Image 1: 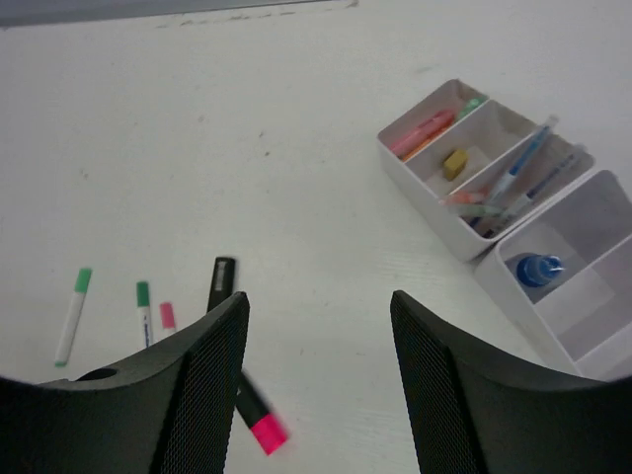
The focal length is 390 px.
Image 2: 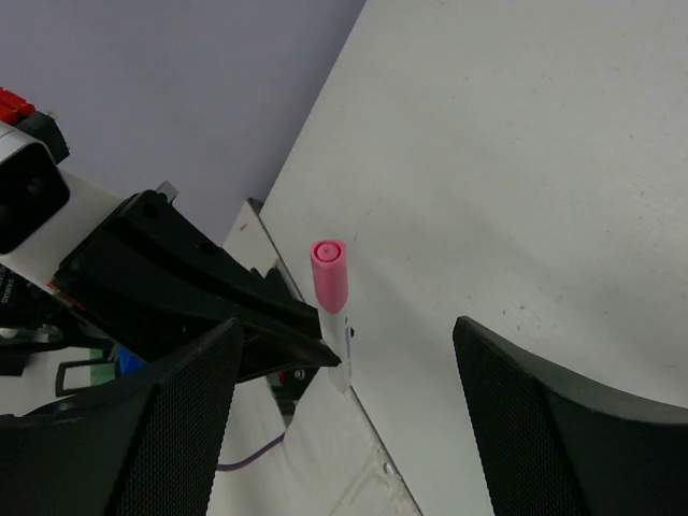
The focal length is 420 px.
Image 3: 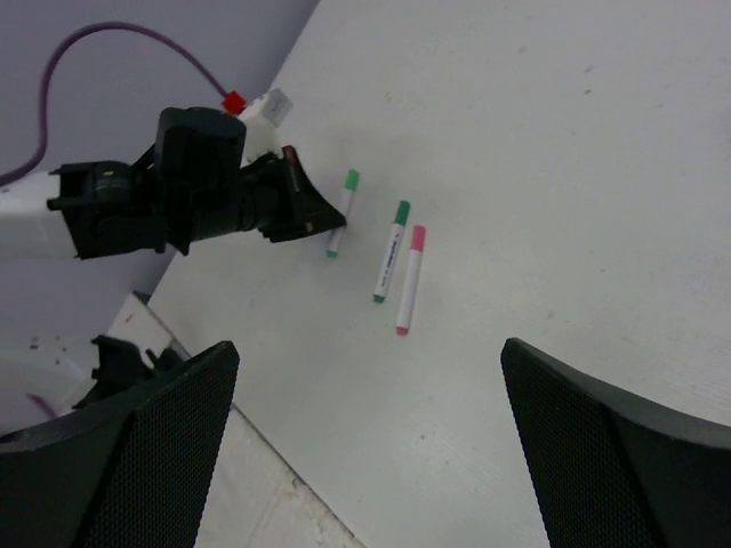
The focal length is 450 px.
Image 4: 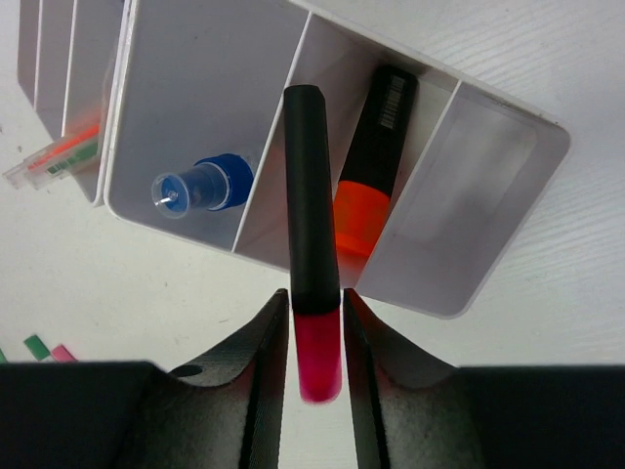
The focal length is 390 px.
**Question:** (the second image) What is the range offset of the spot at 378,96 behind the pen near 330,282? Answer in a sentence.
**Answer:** From the viewpoint, the spot at 378,96 is farther than the pen near 330,282 by approximately 14.7 inches.

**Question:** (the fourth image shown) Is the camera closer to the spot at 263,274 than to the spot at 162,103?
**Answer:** no

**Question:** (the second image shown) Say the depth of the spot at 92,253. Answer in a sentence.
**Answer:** As far as I can tell, the spot at 92,253 is 7.2 inches from the camera.

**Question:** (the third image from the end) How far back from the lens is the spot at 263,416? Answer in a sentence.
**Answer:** The range from the camera to the spot at 263,416 is 22.5 inches.

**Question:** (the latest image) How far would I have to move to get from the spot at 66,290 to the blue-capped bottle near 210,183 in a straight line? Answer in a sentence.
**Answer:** The estimated distance from the blue-capped bottle near 210,183 to the spot at 66,290 is 13.3 inches.

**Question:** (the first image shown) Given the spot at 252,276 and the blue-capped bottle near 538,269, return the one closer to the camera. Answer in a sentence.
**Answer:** Between the blue-capped bottle near 538,269 and the spot at 252,276, the nearer to the camera turns out to be the blue-capped bottle near 538,269.

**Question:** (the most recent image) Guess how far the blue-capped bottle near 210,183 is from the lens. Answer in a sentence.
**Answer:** In camera coordinates, the blue-capped bottle near 210,183 has a depth of 5.7 inches.

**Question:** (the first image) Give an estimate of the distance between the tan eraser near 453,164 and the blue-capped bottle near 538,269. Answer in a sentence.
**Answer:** The tan eraser near 453,164 and the blue-capped bottle near 538,269 sit about 6.0 inches from each other.

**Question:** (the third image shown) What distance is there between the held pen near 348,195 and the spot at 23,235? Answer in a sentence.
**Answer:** Between the held pen near 348,195 and the spot at 23,235, the distance is 13.7 inches.

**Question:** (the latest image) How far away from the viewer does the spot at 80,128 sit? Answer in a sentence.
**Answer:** The spot at 80,128 lies at roughly 6.8 inches from the camera.

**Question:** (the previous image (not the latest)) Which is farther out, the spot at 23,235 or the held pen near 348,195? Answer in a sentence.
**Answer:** Looking at the spot at 23,235 and the held pen near 348,195, the one further back is the held pen near 348,195.

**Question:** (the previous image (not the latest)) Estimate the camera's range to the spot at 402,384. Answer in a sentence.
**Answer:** The spot at 402,384 has a depth from the camera of 17.7 inches.

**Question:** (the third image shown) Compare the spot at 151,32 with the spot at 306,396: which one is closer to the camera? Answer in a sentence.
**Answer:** Comparing the spot at 151,32 and the spot at 306,396, the smaller distance from the camera belongs to the spot at 306,396.

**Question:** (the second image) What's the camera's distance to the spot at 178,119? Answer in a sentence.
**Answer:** The camera is separated from the spot at 178,119 by 25.2 inches.

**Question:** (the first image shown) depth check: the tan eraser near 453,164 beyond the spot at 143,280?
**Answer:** no

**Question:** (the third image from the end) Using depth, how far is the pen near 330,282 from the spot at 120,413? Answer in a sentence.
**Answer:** The direct distance between the pen near 330,282 and the spot at 120,413 works out to 3.7 inches.

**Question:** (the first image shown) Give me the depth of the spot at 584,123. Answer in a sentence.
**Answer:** The estimated depth of the spot at 584,123 from the camera is 15.4 inches.

